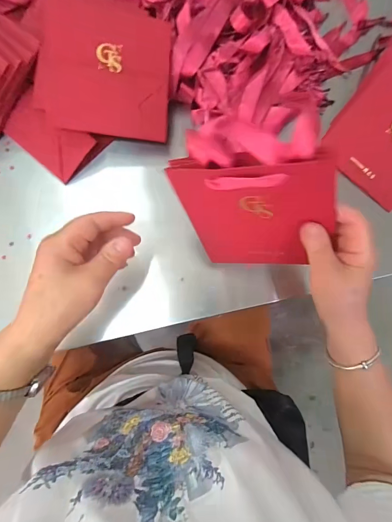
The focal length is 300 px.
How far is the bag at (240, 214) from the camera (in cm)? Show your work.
Edge pixels: (168, 180), (336, 169)
Actual size ≈ 16.1 cm
Apparent size = √((336 − 168)² + (180 − 169)²) = 168 px
Distance from the camera = focal length × actual size ÷ apparent size = 300 × 16.1 ÷ 168 = 28.8 cm
